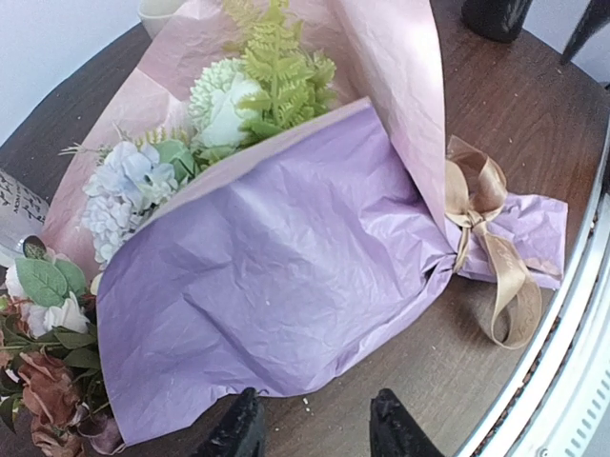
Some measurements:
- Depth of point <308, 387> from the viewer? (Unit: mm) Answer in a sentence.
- Seen from the camera, point <308, 387> lies at a depth of 189 millimeters.
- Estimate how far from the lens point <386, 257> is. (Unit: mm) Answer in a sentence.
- Relative to the camera, point <386, 257> sits at a depth of 198 millimeters.
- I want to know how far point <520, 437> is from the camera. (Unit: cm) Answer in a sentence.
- The camera sees point <520, 437> at a depth of 19.9 centimeters.
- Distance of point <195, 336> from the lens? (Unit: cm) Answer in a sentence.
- In this image, the depth of point <195, 336> is roughly 17.8 centimeters.
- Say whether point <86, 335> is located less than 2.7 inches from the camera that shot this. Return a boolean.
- false
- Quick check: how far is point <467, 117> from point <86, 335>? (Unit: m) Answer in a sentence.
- Measured point to point, point <467, 117> and point <86, 335> are 0.402 meters apart.
